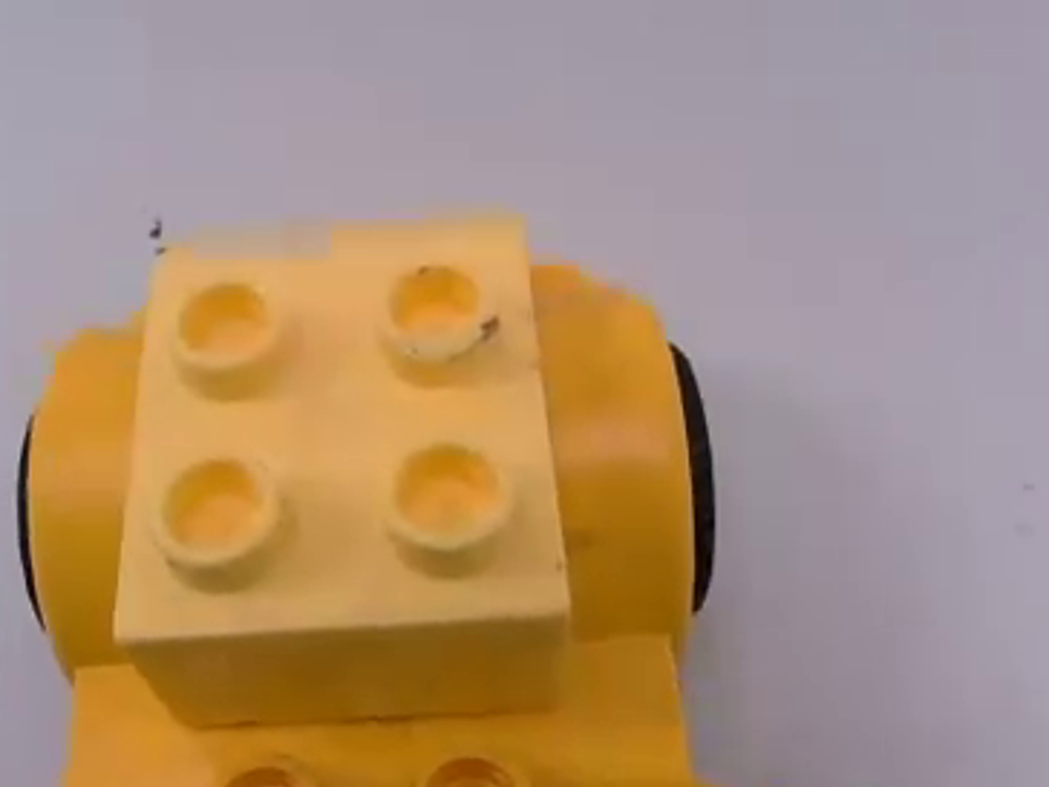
Prompt: To get the block at <341, 531> sliding toward the black wheel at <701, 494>, which side of it do I hit, right or left, camera view?
Response: Left.

Prompt: Suppose the block at <341, 531> stays put and the black wheel gets nudged toward it. Seen from the camera, does the black wheel slide right or left?
Response: Left.

